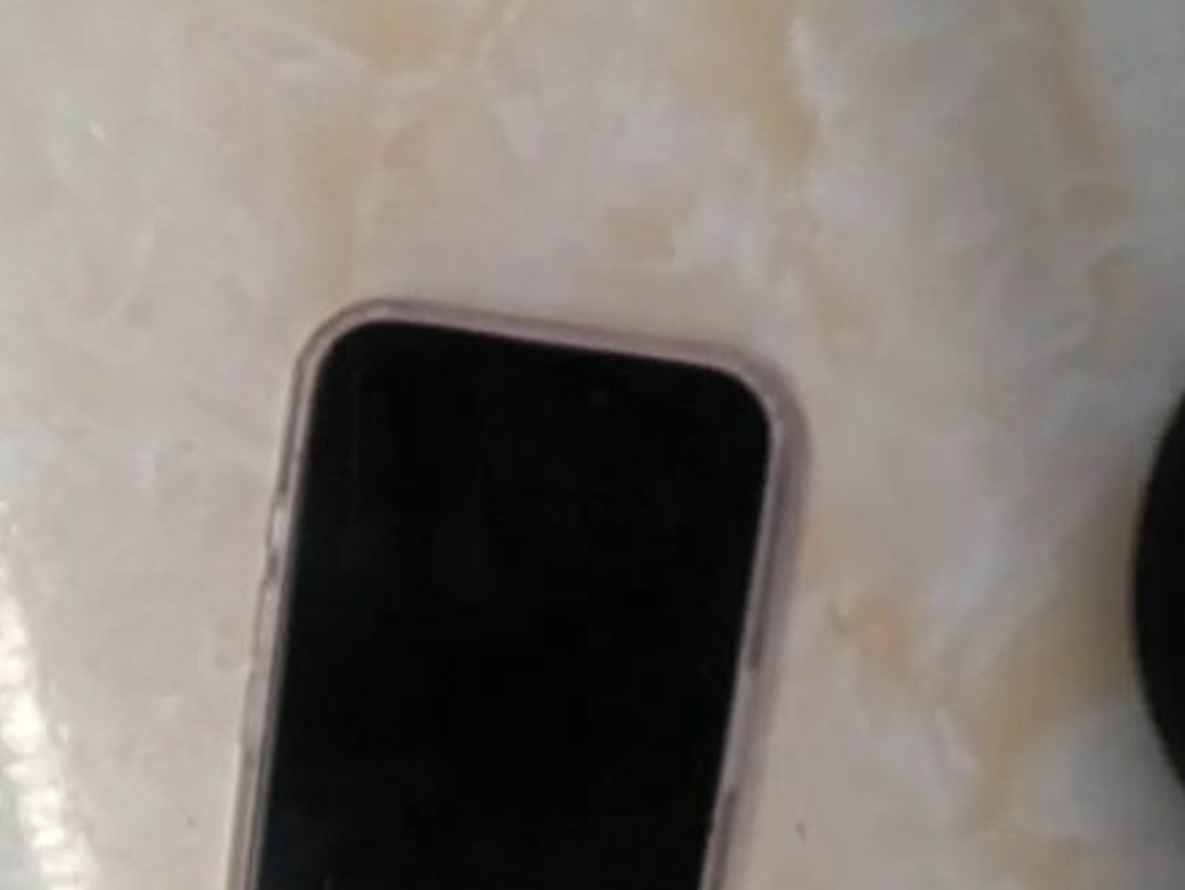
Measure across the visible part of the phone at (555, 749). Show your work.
Physical size ≈ 7.5 cm
Endpoints: (259, 712), (738, 772)
Apparent size = sqrt((738 - 259)^2 + (772 - 712)^2) = 483 px
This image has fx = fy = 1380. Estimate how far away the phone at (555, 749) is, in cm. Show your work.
Distance from the camera = focal length * physical size / apparent size = 1380 * 7.5 / 483 = 21.4 cm
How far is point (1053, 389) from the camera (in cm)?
21.8
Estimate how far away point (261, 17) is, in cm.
21.2
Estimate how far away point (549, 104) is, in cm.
21.4
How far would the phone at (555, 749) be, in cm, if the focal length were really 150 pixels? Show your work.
Distance from the camera = focal length * physical size / apparent size = 150 * 7.5 / 483 = 2.3 cm
